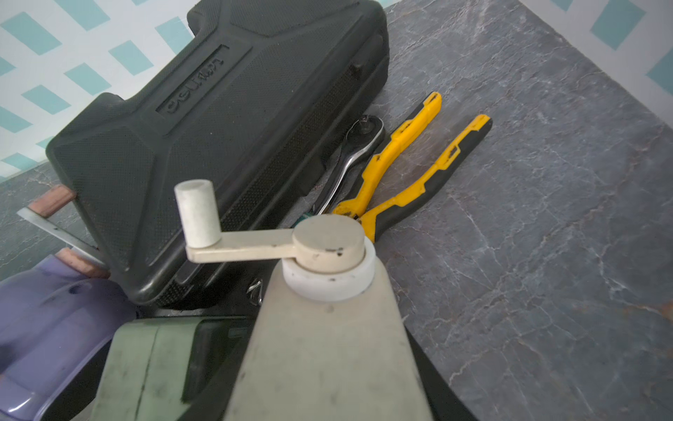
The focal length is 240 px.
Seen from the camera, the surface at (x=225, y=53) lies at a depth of 18.0 cm.
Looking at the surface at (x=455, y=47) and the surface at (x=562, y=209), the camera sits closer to the surface at (x=562, y=209).
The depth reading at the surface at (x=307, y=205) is 18.0 cm.
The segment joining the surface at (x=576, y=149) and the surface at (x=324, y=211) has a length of 17.0 cm.
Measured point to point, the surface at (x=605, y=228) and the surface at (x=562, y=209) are 2.1 cm apart.
